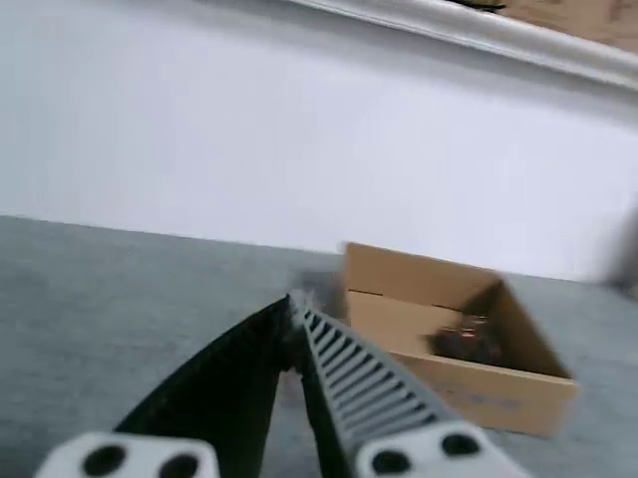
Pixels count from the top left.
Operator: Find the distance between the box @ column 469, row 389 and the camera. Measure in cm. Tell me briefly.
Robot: 29.1 centimetres or so.
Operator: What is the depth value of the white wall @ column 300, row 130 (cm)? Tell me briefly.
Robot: Looks like 43.4 centimetres.
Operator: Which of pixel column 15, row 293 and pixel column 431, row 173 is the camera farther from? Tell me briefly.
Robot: Looks like pixel column 431, row 173.
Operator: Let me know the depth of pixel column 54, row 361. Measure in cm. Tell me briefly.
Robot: About 27.8 centimetres.
